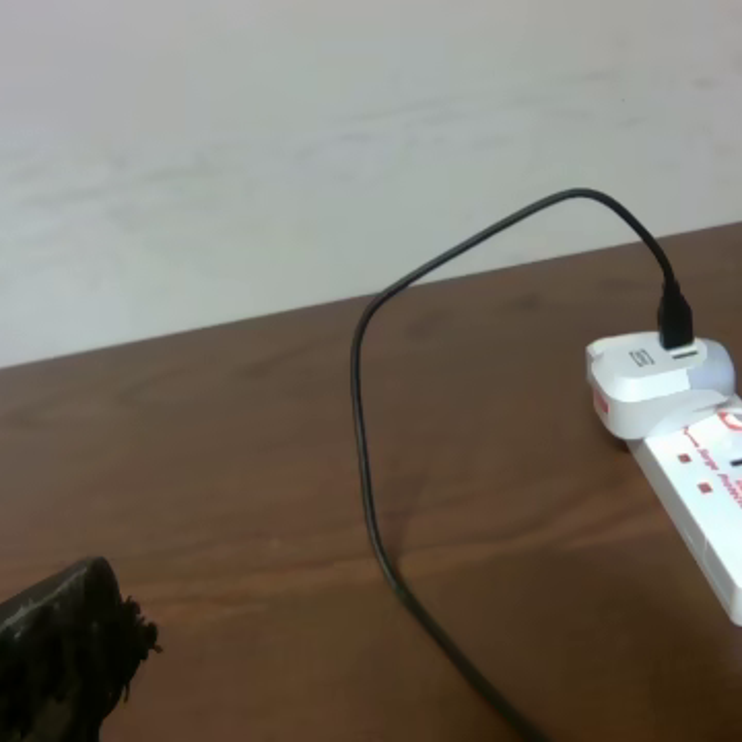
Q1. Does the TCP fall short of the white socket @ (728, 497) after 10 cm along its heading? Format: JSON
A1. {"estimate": true}

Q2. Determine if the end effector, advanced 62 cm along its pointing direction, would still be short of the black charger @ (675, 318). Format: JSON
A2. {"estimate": false}

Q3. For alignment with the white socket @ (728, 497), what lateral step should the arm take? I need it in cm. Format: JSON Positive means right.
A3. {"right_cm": 13}

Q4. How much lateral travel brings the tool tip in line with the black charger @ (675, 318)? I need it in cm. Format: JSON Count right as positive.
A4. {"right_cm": 12}

